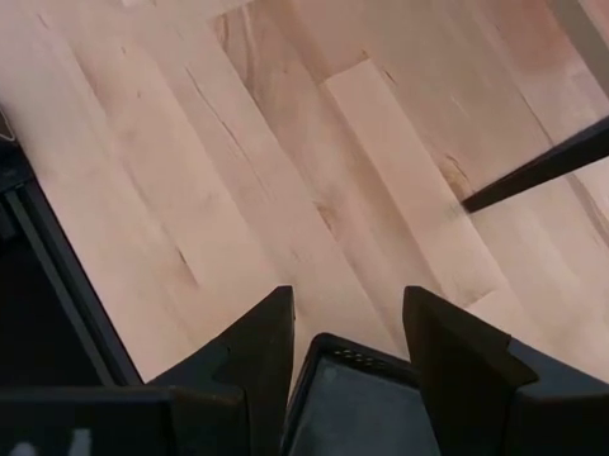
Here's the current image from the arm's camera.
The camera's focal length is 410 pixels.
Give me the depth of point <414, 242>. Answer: roughly 284mm
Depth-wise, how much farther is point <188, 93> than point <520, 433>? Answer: roughly 230mm
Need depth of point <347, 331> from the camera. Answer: roughly 270mm
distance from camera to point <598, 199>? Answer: roughly 301mm
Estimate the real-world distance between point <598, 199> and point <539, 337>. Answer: roughly 114mm
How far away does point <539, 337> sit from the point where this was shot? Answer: roughly 279mm
